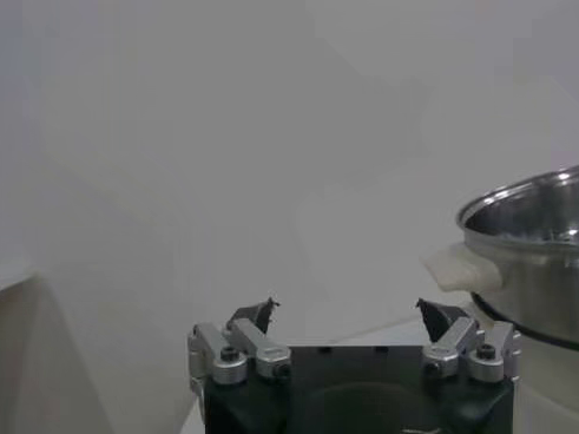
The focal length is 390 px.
Q1. What's the z-distance of pixel x=415, y=102 from the camera?
A: 597 mm B: 1296 mm C: 275 mm D: 2812 mm
A1. A: 597 mm

Q2. Please determine how far apart pixel x=94, y=374 and pixel x=102, y=329 are.
A: 41 mm B: 20 mm C: 170 mm D: 84 mm
A2. D: 84 mm

Q3. Which one is more in the foreground, pixel x=102, y=329 or pixel x=446, y=38?
A: pixel x=102, y=329 B: pixel x=446, y=38
A3. B: pixel x=446, y=38

Q4. the camera and pixel x=348, y=320 more than 400 mm apart?
A: No B: Yes
A4. B: Yes

Q5. What depth would a depth sensor at the camera report for pixel x=327, y=116?
A: 606 mm B: 340 mm
A5. A: 606 mm

Q6. Can you tell how far pixel x=94, y=374 is from the camera?
A: 455 mm B: 1037 mm C: 687 mm
A6. C: 687 mm

Q7. Please tell me the depth of pixel x=37, y=196 as seen from the camera.
A: 439 mm B: 637 mm
A7. B: 637 mm

